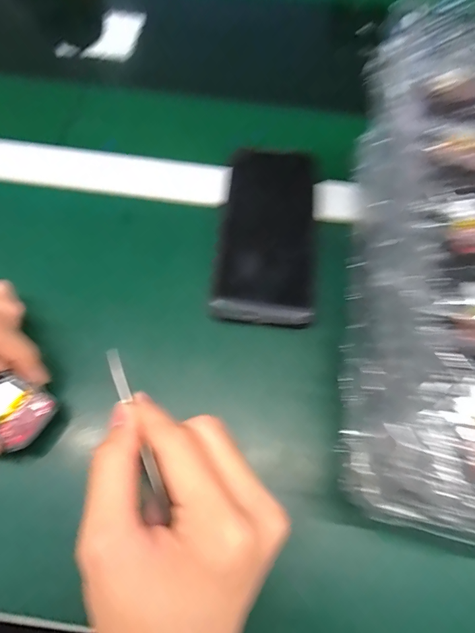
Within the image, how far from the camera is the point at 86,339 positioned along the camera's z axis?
0.286 meters

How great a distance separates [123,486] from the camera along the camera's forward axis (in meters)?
0.180

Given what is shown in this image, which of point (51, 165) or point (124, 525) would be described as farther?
point (51, 165)

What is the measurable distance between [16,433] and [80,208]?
0.181 m

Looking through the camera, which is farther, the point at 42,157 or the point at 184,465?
the point at 42,157

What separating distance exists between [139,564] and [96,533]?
0.023 metres

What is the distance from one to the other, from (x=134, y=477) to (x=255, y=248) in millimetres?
189

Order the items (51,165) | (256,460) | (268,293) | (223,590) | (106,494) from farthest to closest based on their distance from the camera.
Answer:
(51,165) > (268,293) > (256,460) > (106,494) > (223,590)

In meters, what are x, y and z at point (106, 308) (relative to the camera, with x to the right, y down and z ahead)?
(-0.098, -0.006, 0.293)

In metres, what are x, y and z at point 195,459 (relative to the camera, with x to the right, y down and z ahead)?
(-0.018, 0.063, 0.172)

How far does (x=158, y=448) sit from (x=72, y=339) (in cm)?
14.0

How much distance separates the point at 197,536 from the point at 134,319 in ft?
0.565

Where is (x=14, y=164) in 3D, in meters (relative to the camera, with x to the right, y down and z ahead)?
(-0.206, -0.140, 0.360)

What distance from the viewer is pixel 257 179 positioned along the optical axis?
0.333 meters

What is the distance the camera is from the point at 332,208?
1.066ft

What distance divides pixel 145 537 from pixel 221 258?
0.637 ft

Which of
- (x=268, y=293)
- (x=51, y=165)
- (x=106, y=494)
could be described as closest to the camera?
(x=106, y=494)

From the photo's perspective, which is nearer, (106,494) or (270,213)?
(106,494)

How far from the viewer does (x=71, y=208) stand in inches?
12.58

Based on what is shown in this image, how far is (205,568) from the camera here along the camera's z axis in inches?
5.92

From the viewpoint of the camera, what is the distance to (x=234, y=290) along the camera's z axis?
11.49 inches

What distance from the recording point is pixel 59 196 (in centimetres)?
32.4

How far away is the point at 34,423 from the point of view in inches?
9.52
